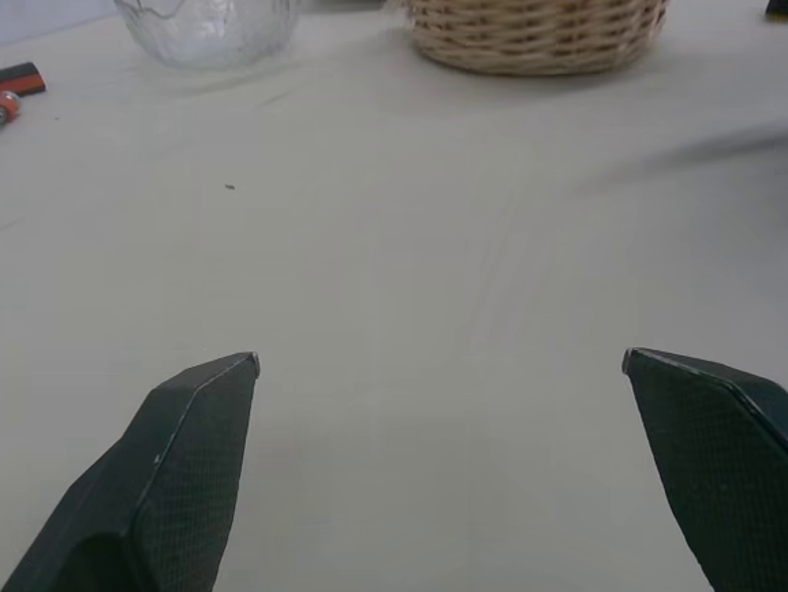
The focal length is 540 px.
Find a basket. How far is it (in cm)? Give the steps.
Position in the image: (504, 37)
Opposite edges: (414, 37), (654, 37)
Apparent size = 654 − 414 = 240 px
Real size ≈ 16.5 cm
Depth = focal length × real size / apparent size = 540 × 16.5 / 240 = 37.1 cm
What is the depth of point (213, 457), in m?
0.077
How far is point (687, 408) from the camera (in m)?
0.083
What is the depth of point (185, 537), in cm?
6.7
